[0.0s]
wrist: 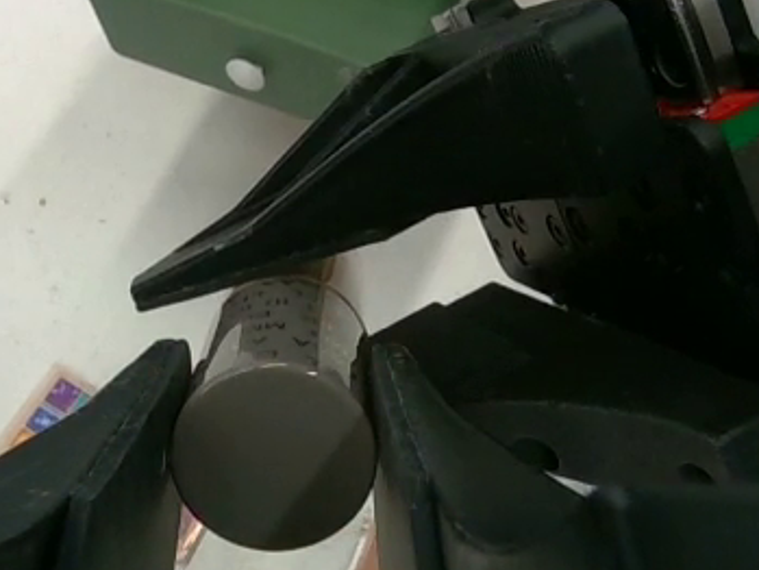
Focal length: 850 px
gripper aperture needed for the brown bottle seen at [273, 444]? 2.7 centimetres
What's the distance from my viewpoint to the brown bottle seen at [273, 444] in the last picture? 12.7 centimetres
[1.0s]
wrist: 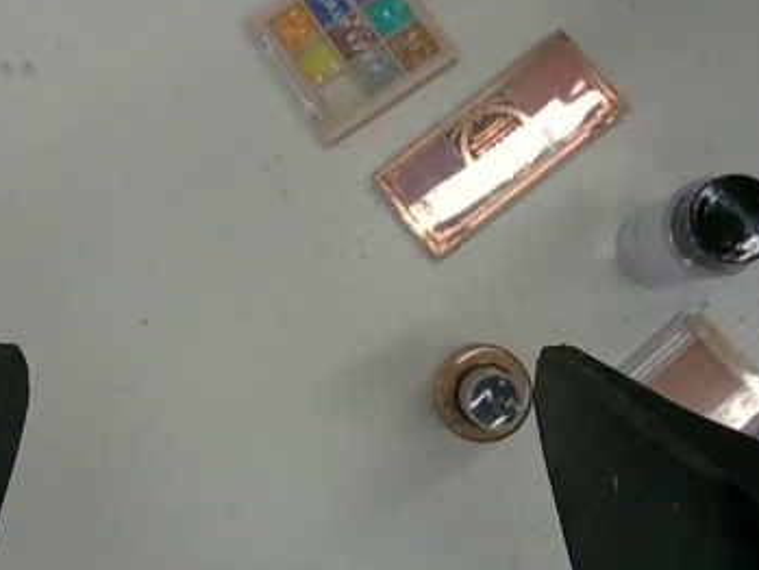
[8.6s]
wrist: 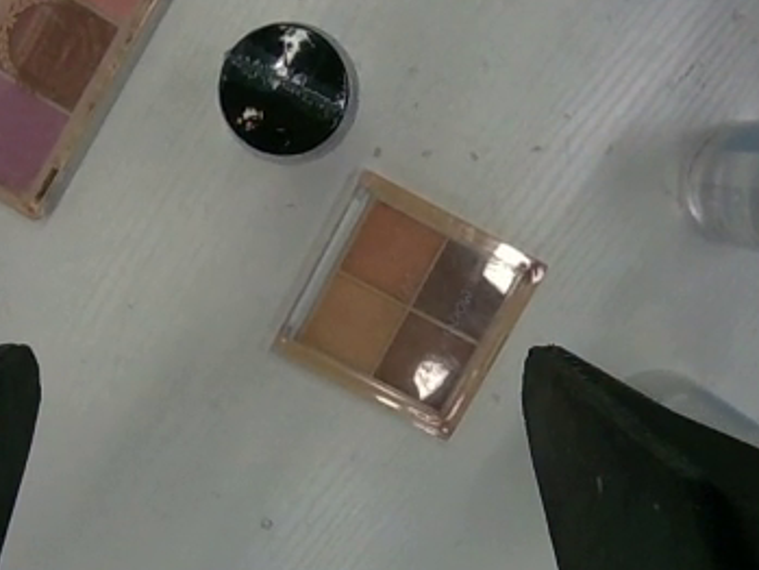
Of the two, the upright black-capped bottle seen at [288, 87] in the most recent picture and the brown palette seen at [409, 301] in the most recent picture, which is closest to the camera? the upright black-capped bottle
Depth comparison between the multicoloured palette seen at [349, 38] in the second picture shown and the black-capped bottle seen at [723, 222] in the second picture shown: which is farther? the multicoloured palette
